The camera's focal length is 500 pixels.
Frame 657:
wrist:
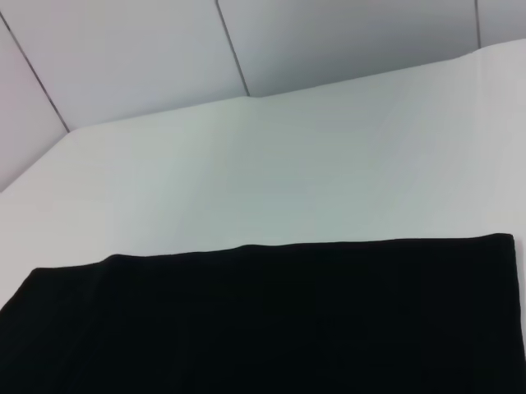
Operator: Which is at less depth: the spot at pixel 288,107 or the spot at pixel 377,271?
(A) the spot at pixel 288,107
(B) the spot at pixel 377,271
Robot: B
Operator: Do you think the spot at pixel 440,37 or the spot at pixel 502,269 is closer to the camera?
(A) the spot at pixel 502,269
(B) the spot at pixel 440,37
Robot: A
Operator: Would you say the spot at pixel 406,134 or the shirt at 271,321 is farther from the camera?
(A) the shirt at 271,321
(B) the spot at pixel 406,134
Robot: B
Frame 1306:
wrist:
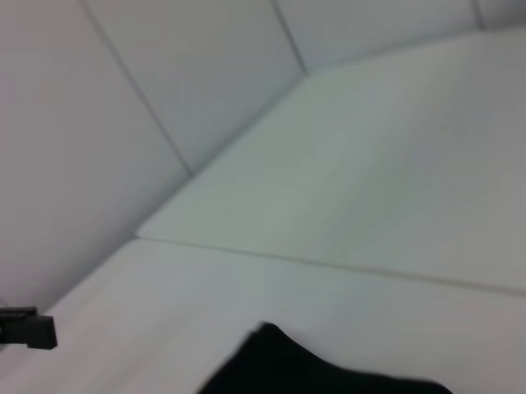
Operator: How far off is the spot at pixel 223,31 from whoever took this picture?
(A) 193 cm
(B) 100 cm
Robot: B
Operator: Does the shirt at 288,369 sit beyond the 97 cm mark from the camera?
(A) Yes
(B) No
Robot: B
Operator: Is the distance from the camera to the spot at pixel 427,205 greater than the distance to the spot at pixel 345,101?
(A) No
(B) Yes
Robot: A
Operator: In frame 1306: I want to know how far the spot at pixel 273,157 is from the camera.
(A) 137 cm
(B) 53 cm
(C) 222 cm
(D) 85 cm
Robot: D
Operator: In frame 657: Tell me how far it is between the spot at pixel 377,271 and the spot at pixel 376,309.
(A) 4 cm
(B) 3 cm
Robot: A
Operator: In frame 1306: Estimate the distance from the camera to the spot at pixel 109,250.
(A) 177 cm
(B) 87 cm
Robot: B
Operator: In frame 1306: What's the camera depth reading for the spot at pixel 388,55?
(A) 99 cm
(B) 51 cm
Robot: A
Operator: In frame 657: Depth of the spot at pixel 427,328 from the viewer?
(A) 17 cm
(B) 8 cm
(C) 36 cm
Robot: C
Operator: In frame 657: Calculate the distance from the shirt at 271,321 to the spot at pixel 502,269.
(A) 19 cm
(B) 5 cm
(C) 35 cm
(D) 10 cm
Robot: A
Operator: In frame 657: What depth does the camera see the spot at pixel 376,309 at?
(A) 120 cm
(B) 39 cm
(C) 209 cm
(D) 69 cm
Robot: B
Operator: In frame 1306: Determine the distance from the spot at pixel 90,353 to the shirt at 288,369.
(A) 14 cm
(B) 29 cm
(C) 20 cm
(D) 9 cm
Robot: B
